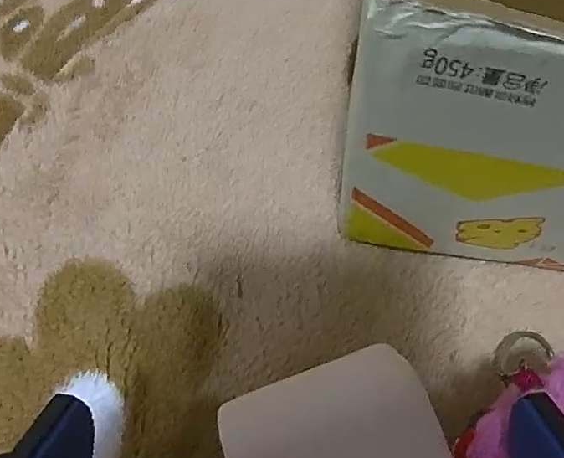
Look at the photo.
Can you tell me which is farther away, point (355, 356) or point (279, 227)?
Farther: point (279, 227)
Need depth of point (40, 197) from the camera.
About 202 mm from the camera.
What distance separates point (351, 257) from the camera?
The camera is 184 mm from point (351, 257).
